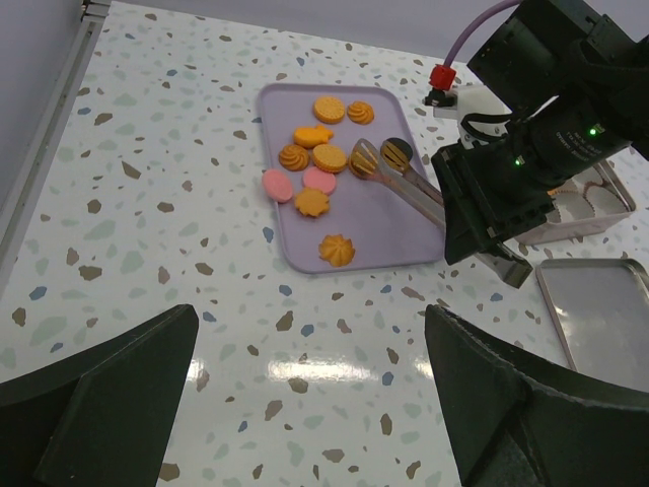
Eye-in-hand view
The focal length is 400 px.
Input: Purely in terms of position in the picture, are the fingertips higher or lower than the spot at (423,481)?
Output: The fingertips are higher in the picture.
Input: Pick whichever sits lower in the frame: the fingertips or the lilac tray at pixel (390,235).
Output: The fingertips are lower in the frame.
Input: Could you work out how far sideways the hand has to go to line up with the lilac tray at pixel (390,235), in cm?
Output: It's 8.7 centimetres right.
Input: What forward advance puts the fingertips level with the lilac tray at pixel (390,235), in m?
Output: Close to 0.268 metres.
